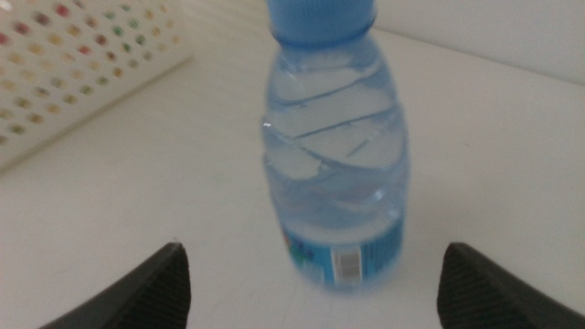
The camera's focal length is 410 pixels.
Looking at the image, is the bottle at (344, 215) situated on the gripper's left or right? right
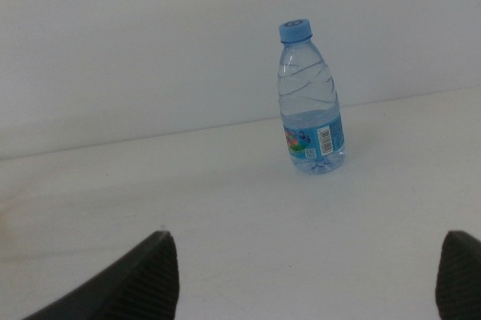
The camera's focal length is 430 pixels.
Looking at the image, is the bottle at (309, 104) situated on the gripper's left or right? right
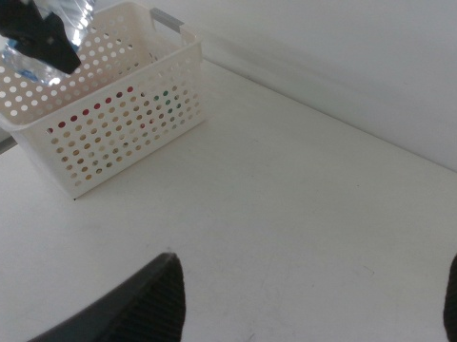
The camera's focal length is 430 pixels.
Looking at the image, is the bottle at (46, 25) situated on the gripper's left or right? left
